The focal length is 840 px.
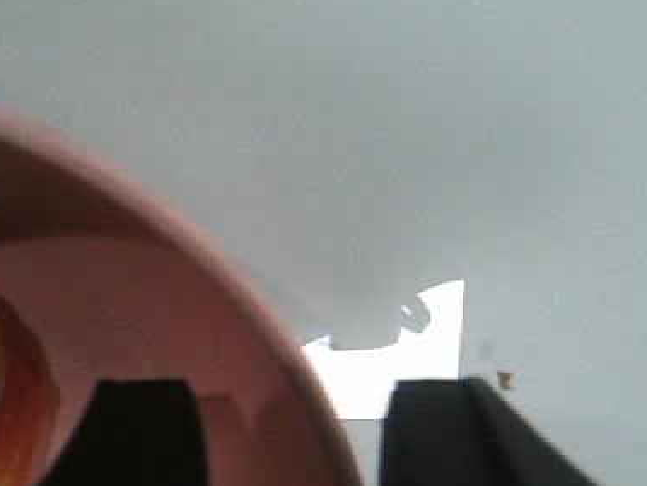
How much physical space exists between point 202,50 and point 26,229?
4.3 cm

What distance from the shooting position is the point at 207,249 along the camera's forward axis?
0.150 m

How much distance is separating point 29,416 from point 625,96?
0.122 meters

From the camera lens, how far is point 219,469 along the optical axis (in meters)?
0.141

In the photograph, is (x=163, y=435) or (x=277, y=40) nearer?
(x=163, y=435)

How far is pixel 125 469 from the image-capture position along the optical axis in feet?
0.286

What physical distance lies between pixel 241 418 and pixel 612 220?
80mm

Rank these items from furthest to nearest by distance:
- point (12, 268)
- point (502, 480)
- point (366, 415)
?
point (366, 415)
point (12, 268)
point (502, 480)

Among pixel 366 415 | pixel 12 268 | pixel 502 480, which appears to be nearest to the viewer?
pixel 502 480

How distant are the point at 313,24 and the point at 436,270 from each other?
0.169 feet

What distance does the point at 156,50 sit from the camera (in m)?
0.145

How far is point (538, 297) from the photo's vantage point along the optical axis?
0.166m

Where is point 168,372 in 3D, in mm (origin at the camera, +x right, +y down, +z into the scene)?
(-27, 23, 147)

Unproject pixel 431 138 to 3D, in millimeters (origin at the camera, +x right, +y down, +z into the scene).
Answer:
(20, -19, 156)

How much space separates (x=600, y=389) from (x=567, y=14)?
0.241 feet

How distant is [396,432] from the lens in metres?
0.100

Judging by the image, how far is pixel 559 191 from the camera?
0.162 m

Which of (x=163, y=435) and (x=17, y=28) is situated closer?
(x=163, y=435)

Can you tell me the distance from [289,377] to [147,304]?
1.11 inches

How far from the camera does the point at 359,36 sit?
0.493 ft

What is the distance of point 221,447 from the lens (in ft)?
0.465

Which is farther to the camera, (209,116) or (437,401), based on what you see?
(209,116)

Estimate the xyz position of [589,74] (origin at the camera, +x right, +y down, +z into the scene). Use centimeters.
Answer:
(4.9, -3.1, 15.8)
